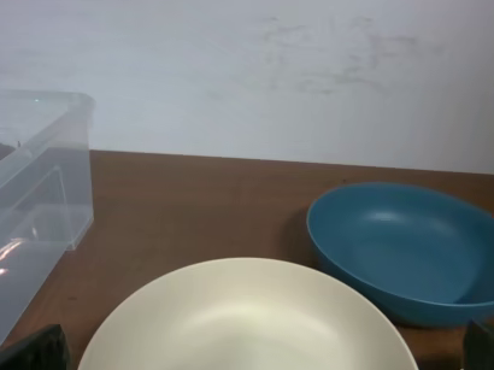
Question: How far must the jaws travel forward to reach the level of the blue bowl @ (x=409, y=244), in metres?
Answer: 0.306

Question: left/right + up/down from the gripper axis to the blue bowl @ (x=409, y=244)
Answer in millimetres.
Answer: 168 to the right, then 152 down

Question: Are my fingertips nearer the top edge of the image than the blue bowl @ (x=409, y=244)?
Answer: no

